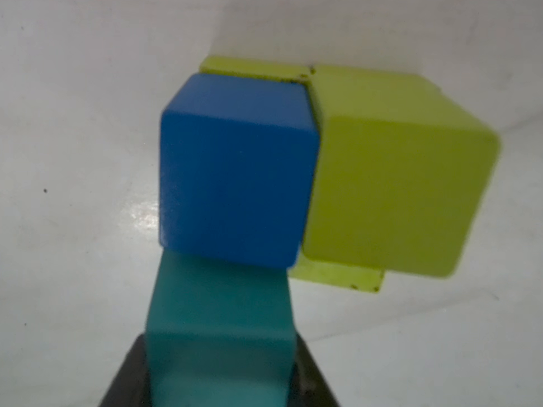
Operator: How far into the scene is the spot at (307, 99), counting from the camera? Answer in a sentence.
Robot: I'd say 8.3 centimetres.
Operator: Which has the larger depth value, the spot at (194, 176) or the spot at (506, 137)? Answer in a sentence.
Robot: The spot at (506, 137) is deeper.
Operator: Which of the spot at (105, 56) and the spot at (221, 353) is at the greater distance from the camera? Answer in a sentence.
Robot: It would be the spot at (105, 56).
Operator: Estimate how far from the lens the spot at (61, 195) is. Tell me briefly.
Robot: Somewhere near 12.7 centimetres.
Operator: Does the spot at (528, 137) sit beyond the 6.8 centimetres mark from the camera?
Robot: Yes.
